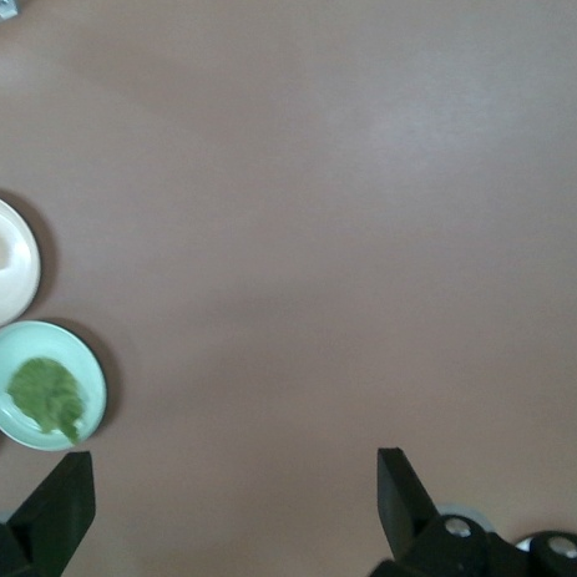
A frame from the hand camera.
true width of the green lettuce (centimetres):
11.5
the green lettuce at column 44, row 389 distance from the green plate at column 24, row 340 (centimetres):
7.7
